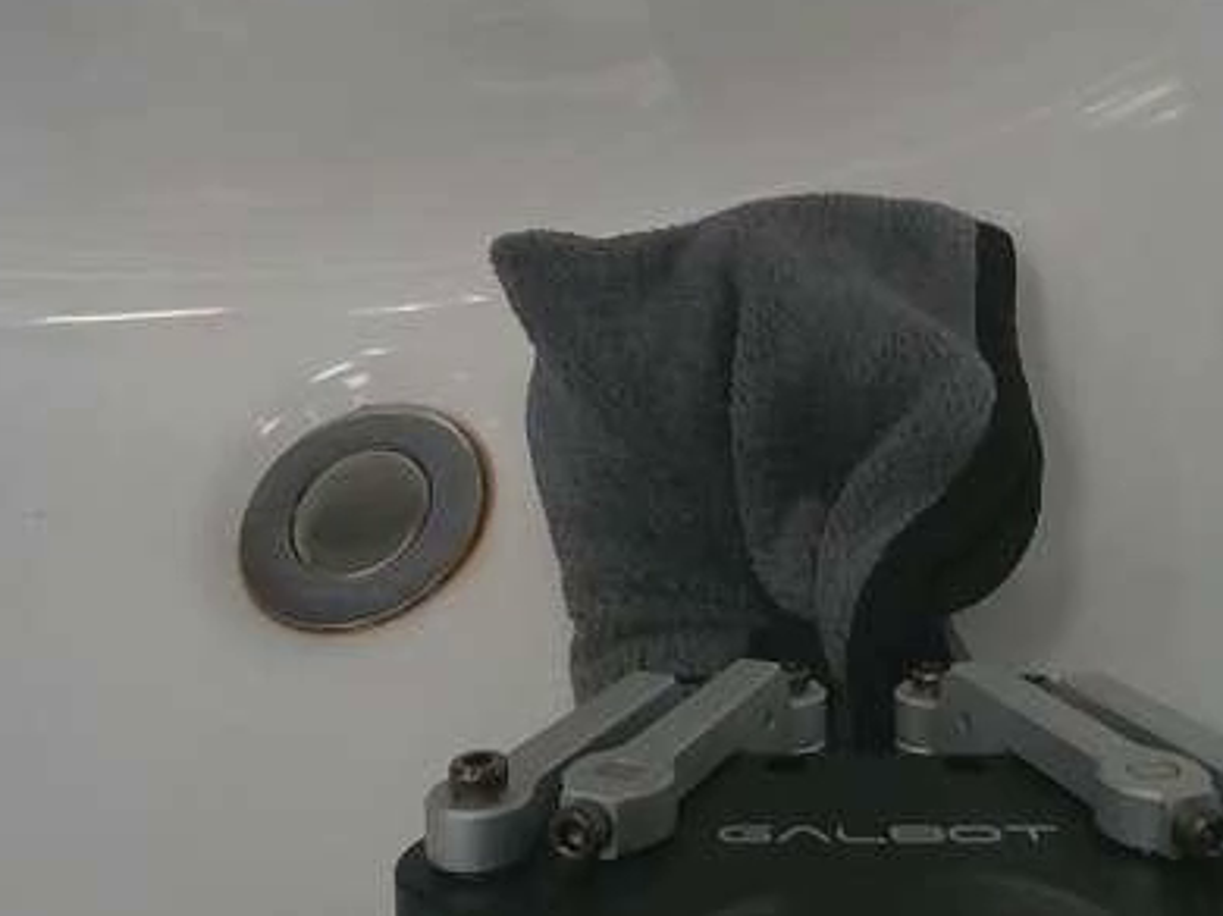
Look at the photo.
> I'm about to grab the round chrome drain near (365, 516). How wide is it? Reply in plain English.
5.9 cm or so.
